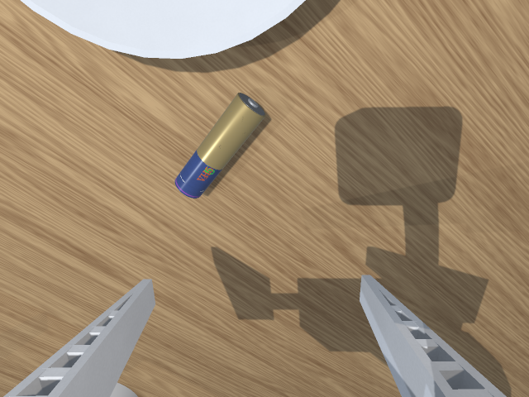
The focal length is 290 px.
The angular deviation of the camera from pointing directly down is 31 degrees.
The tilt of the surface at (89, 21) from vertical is 58 degrees.
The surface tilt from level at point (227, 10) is 32 degrees.
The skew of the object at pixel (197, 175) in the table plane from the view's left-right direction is 51 degrees.
